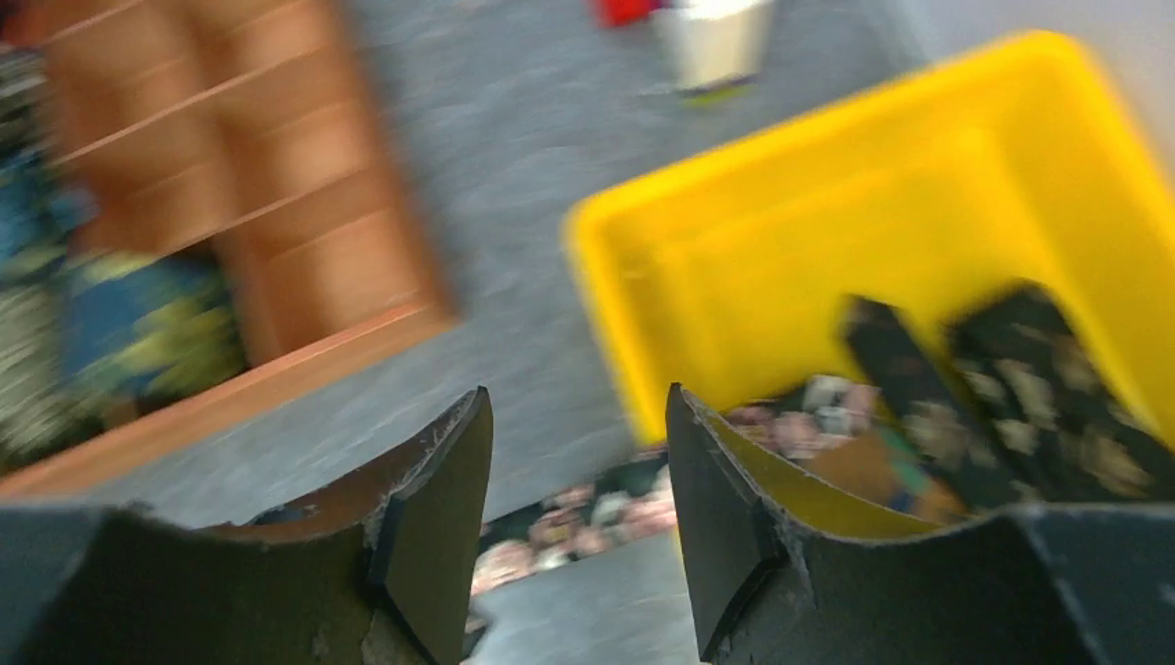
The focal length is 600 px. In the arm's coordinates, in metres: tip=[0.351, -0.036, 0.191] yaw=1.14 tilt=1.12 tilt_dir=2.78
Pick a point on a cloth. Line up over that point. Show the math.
Cloth: at (1087, 456)
Spot straight below the gripper: (627, 440)
Offset right in the image ≈ 0.208 m
Offset up in the image ≈ -0.010 m
Image right, in the arm's axes = (cos(yaw), sin(yaw)) = (cos(1.14), sin(1.14)) = (0.418, 0.909)
Image up, in the arm's axes = (-sin(yaw), cos(yaw)) = (-0.909, 0.418)
Move = offset right * image right + offset up * image up = 0.208 * (0.418, 0.909) + (-0.010) * (-0.909, 0.418) = (0.096, 0.185) m
New position = tip + move = (0.351, -0.036) + (0.096, 0.185) = (0.447, 0.149) m
Length of the move = sqrt(0.096^2 + 0.185^2) = 0.208 m
Already lined up (within 0.02 m)? 0.208 >= 0.02, so no
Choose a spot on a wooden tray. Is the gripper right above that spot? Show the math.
Wooden tray: at (214, 110)
Spot straight below the gripper: (627, 440)
Offset right in the image ≈ -0.240 m
Offset up in the image ≈ 0.191 m
Image right, in the arm's axes = (cos(yaw), sin(yaw)) = (cos(1.14), sin(1.14)) = (0.418, 0.909)
Image up, in the arm's axes = (-sin(yaw), cos(yaw)) = (-0.909, 0.418)
Move = offset right * image right + offset up * image up = -0.240 * (0.418, 0.909) + 0.191 * (-0.909, 0.418) = (-0.274, -0.138) m
New position = tip + move = (0.351, -0.036) + (-0.274, -0.138) = (0.077, -0.174) m
Length of the move = sqrt((-0.274)^2 + (-0.138)^2) = 0.307 m
Lined up (within 0.02 m)? 0.307 >= 0.02, so no
